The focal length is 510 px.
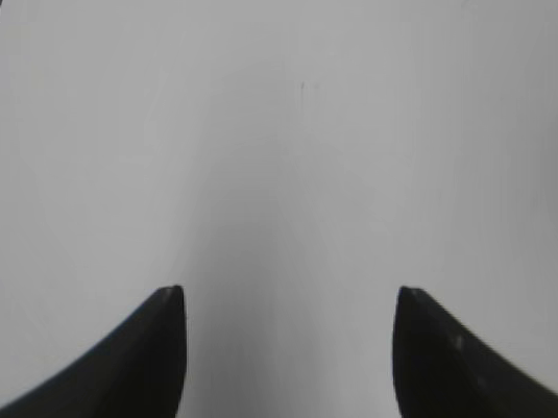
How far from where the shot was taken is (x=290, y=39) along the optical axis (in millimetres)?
383

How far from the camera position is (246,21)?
393 millimetres

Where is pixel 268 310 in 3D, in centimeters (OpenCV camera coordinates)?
(-0.6, 6.1, 31.3)

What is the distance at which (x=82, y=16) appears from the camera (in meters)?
0.407

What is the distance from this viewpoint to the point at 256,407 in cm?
29.4

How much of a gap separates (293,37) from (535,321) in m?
0.253

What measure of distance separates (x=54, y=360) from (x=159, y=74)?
0.208 metres

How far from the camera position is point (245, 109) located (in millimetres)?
365

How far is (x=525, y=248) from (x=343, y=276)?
111mm

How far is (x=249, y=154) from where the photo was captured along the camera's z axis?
0.351 metres

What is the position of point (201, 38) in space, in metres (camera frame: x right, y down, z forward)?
(-0.059, -0.132, 0.391)

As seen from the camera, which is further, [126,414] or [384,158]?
[384,158]

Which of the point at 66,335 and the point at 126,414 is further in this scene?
the point at 66,335

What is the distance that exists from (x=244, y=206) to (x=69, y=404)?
0.874 ft

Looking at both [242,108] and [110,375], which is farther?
[242,108]

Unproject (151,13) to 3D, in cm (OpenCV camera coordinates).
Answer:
(-10.1, -15.5, 40.3)

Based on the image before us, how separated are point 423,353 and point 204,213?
0.254 meters

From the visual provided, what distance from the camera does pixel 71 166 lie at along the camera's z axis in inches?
14.14

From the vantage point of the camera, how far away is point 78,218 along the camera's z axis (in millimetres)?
345

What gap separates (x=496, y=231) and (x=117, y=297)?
0.785 ft

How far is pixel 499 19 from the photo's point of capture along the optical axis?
37.4cm
